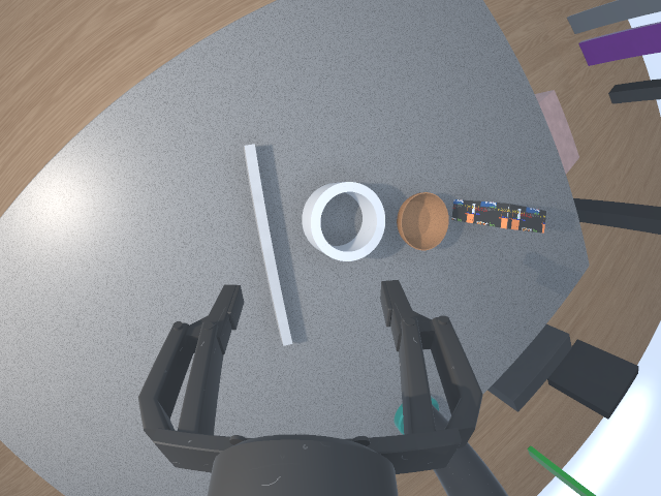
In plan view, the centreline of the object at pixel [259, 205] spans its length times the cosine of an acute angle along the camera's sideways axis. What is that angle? 81 degrees
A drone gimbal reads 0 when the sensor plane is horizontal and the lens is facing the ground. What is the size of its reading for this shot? 20 degrees
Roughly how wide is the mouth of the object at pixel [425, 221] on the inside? 8.1 cm
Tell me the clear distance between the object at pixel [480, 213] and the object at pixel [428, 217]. 3.4 cm
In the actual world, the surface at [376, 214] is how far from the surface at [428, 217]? 11.7 cm
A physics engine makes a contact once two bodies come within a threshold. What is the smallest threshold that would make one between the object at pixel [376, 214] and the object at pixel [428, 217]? 3.0 cm
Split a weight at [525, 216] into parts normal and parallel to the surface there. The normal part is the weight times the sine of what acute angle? 90 degrees
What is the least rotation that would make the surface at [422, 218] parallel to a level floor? 0 degrees
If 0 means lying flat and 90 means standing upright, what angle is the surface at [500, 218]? 90 degrees
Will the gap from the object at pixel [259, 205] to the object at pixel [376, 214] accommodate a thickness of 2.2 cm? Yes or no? Yes
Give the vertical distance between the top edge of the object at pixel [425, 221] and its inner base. 3.1 cm
